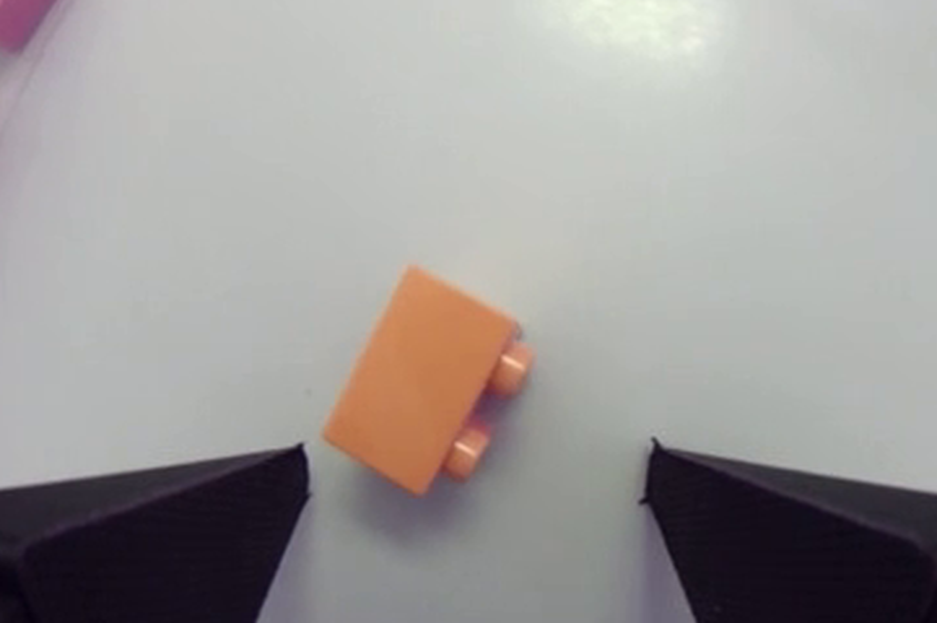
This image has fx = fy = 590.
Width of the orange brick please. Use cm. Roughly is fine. 2 centimetres.
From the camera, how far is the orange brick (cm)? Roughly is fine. 9 centimetres.
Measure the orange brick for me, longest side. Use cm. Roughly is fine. 3 centimetres.
